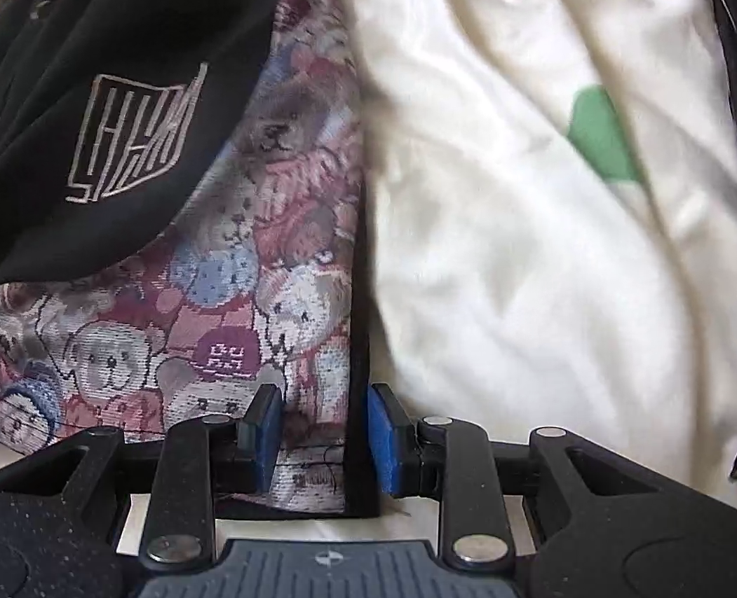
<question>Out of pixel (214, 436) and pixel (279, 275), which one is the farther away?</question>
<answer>pixel (279, 275)</answer>
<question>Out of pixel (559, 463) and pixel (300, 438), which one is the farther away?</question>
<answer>pixel (300, 438)</answer>
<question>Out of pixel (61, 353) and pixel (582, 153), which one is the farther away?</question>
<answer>pixel (61, 353)</answer>
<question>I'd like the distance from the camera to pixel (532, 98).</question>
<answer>Maybe 6.9 inches.</answer>
